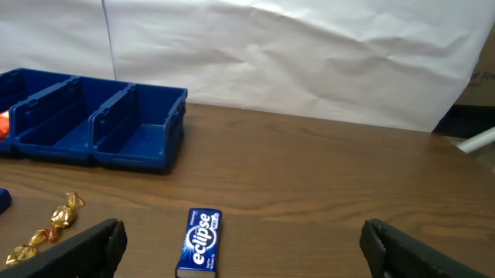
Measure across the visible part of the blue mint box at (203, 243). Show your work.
Actual size ≈ 3.5 cm
Edge pixels: (183, 242), (218, 245)
Size in the image = sqrt((218 - 183)^2 + (245 - 242)^2) = 35 px
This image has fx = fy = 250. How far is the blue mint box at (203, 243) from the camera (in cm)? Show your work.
Distance from the camera = focal length * actual size / size in the image = 250 * 3.5 / 35 = 25.0 cm
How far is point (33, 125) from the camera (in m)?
0.349
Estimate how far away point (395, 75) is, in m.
0.556
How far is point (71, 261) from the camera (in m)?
0.066
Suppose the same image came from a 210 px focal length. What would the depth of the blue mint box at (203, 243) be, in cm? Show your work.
Distance from the camera = focal length * actual size / size in the image = 210 * 3.5 / 35 = 21.0 cm
